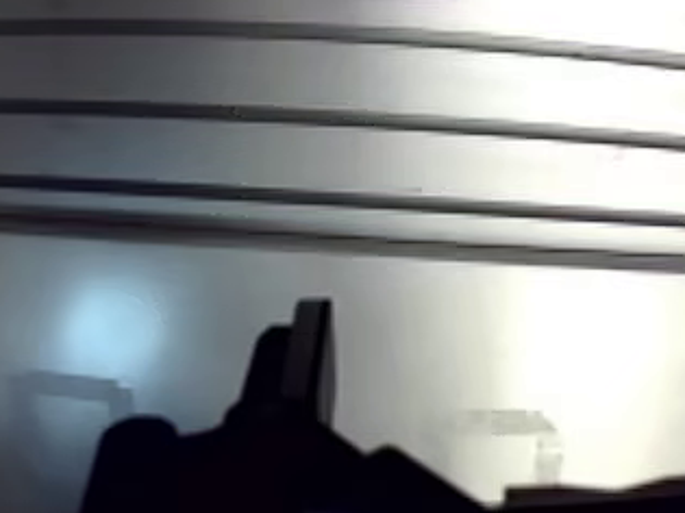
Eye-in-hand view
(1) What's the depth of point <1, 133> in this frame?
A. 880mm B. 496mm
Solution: B
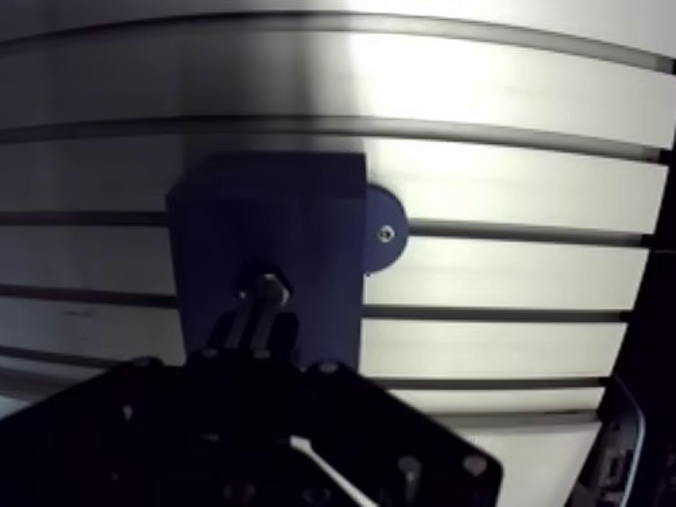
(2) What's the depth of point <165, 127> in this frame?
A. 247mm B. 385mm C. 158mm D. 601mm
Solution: A
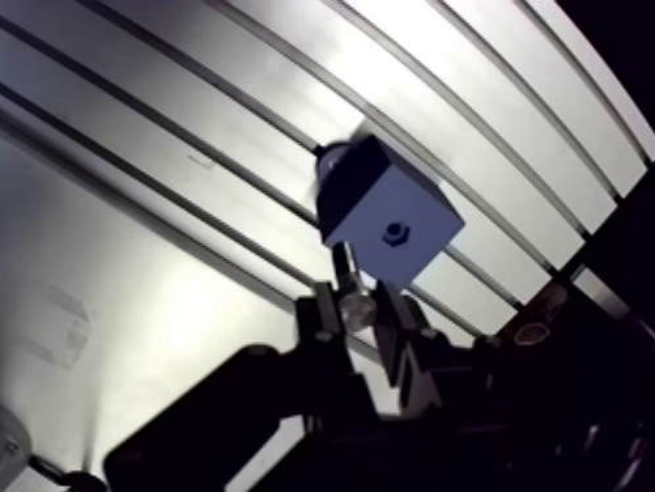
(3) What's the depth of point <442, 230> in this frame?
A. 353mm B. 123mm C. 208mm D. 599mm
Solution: A
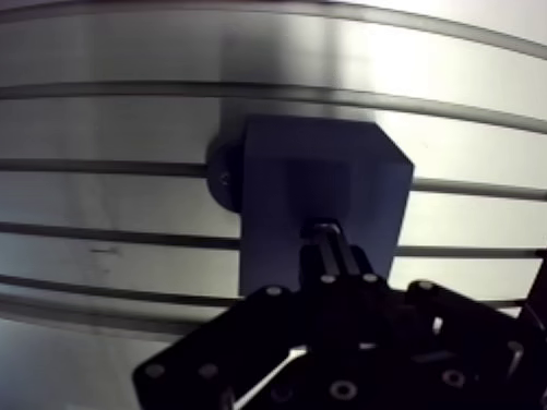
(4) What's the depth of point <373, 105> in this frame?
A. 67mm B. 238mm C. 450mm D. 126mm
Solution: B
